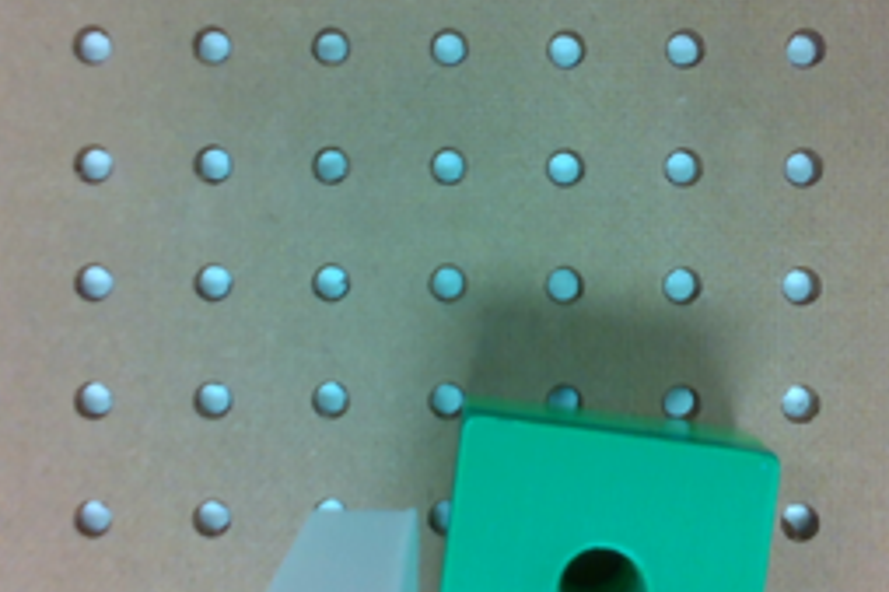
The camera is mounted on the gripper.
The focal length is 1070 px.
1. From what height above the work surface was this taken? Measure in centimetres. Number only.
23.1
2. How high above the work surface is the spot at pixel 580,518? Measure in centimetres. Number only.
3.2
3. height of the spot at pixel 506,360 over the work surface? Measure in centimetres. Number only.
0.0
